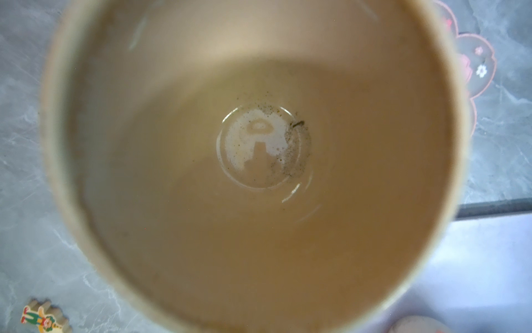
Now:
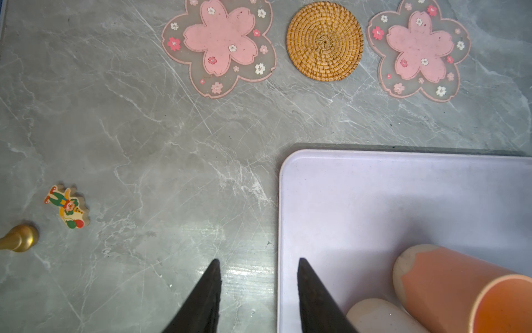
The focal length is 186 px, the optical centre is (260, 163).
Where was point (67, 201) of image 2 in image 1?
[43, 318]
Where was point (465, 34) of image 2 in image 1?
[490, 53]
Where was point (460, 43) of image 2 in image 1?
[480, 68]
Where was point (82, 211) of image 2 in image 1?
[60, 325]
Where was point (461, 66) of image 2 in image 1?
[479, 99]
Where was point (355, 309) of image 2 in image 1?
out of view
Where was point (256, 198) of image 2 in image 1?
hidden
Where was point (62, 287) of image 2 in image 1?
out of view
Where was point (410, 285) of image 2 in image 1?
out of view
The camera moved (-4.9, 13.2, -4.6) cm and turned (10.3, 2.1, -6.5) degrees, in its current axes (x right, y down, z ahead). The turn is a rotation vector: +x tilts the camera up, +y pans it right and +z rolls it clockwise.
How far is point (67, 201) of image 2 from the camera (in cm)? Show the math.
Same point in image 1: (43, 318)
Lens distortion: small, but non-square pixels can throw off triangulation
Depth by eye ≈ 22.1 cm
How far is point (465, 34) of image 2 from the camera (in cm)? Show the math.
Same point in image 1: (490, 53)
Lens distortion: small, but non-square pixels can throw off triangulation
Depth by eye ≈ 27.5 cm
